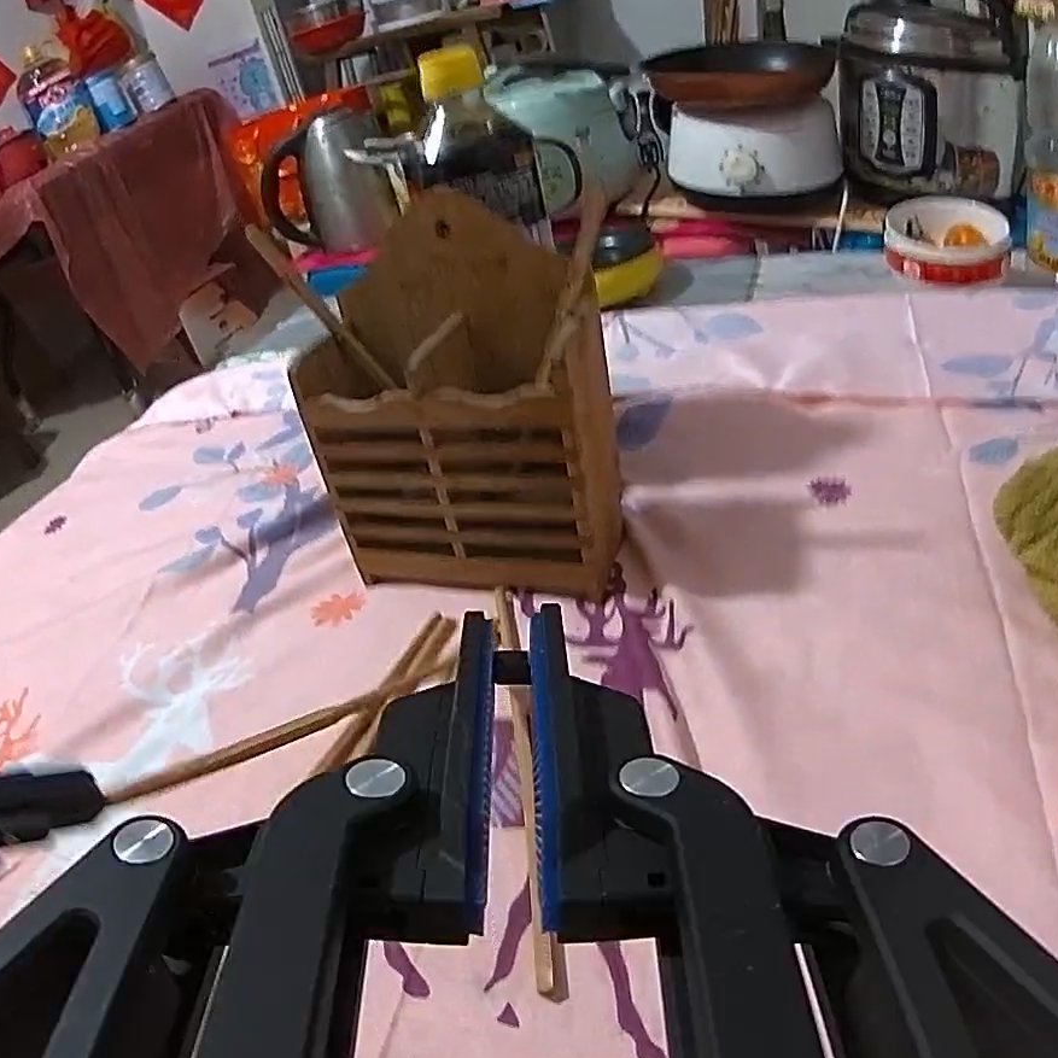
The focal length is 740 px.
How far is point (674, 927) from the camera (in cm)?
6.3
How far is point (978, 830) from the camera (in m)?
0.20
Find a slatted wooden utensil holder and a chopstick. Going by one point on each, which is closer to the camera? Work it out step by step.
Slatted wooden utensil holder: pixel (483, 474), depth ≈ 34.8 cm
Chopstick: pixel (549, 970), depth ≈ 20.5 cm
Comparison: 20.5 < 34.8
Closer: chopstick
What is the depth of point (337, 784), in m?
0.07
